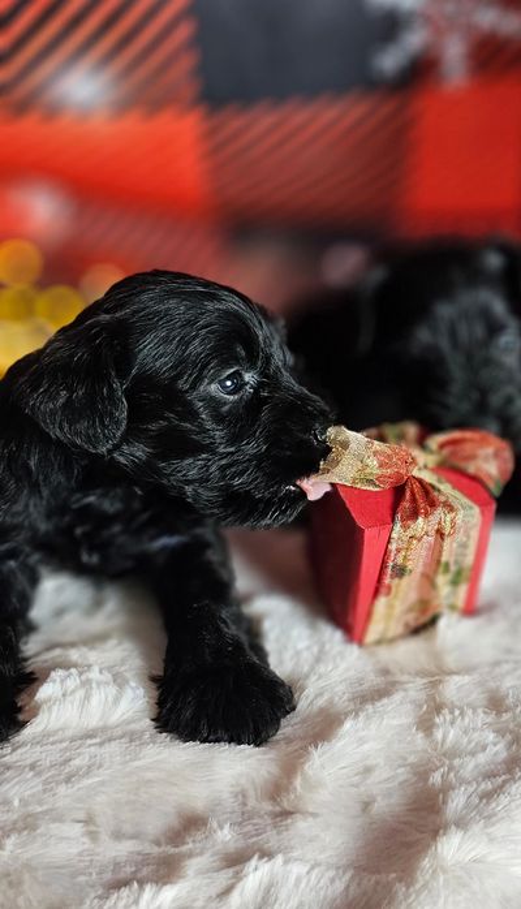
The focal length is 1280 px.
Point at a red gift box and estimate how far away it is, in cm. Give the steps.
Position in the image: (367, 550)
Edge pixels: (315, 574), (494, 505)
Apparent size = sqrt((494 - 315)^2 + (574 - 505)^2) = 192 px
True size: about 6.0 cm
Depth = focal length * true size / apparent size = 1280 * 6.0 / 192 = 40.0 cm
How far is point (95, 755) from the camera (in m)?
0.36
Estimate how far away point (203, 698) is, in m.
0.37
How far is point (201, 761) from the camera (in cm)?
36.0
